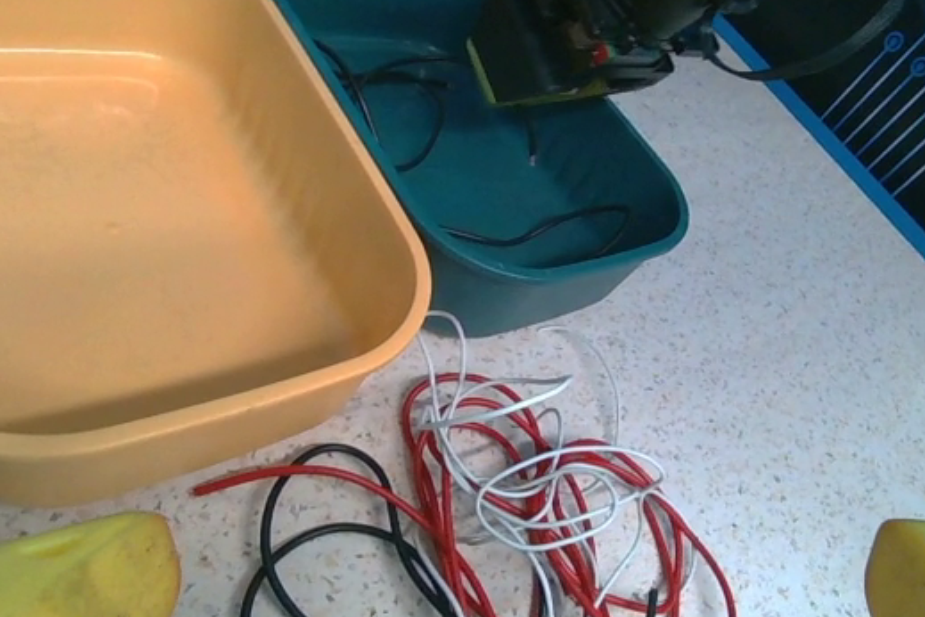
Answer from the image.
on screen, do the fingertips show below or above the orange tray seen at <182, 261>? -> below
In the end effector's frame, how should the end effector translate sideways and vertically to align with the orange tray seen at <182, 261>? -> left 13.8 cm / down 4.1 cm
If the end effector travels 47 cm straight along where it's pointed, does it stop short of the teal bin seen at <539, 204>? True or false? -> false
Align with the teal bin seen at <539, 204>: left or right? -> right
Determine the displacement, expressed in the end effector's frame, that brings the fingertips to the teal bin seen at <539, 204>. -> right 1.0 cm / down 6.2 cm / forward 32.0 cm
